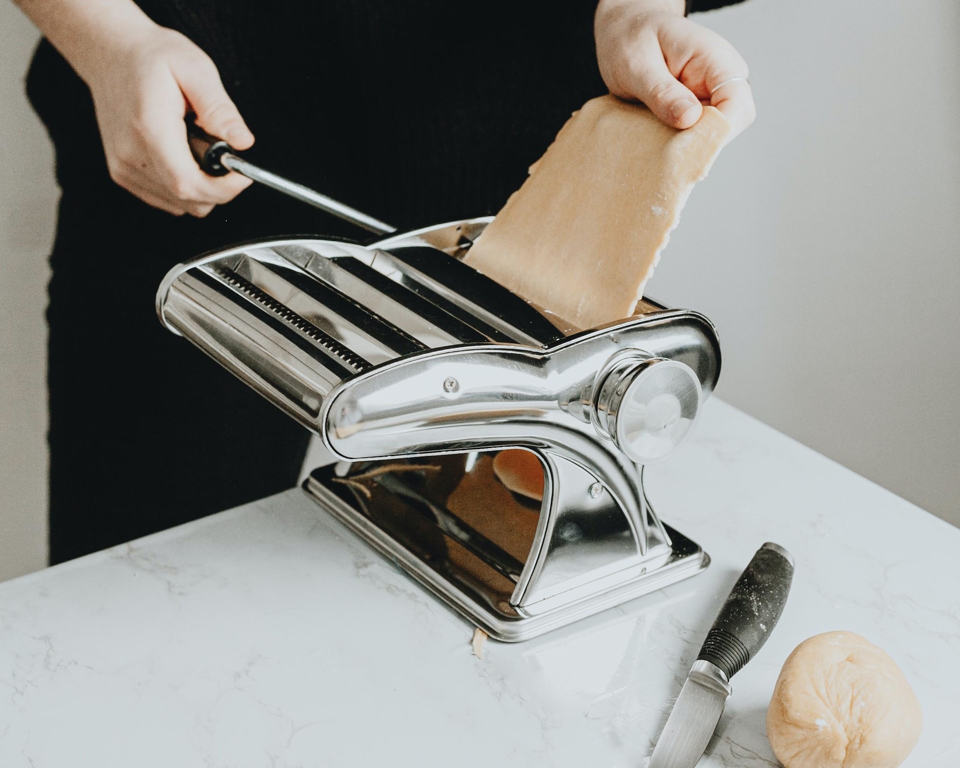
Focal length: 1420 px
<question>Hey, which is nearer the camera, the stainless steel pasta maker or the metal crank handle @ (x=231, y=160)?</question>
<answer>the stainless steel pasta maker</answer>
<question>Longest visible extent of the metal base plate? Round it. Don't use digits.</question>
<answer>eighteen centimetres</answer>
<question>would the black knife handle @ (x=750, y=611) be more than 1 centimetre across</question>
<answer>yes</answer>
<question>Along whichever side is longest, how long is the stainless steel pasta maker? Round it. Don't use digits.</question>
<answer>twenty-five centimetres</answer>
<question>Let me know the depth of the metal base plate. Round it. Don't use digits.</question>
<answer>sixty-two centimetres</answer>
